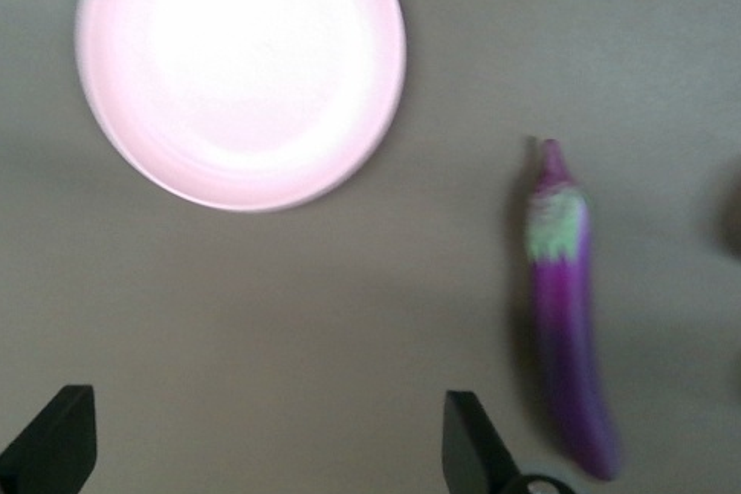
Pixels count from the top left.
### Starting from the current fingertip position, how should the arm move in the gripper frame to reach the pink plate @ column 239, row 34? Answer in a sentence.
For the tool tip to get to the pink plate @ column 239, row 34, move it 3.4 cm to the left, 14.9 cm up and 22.7 cm forward.

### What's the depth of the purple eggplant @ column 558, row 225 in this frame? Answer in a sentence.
The purple eggplant @ column 558, row 225 lies at roughly 36.8 cm from the camera.

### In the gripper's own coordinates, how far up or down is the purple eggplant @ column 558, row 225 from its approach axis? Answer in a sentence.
In the wrist view, the vertical jog that puts the tool tip in line with the purple eggplant @ column 558, row 225 is 2.9 cm up.

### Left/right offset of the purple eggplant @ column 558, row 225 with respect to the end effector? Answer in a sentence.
To line the gripper up with the purple eggplant @ column 558, row 225, it needs to move 16.6 cm to the right.

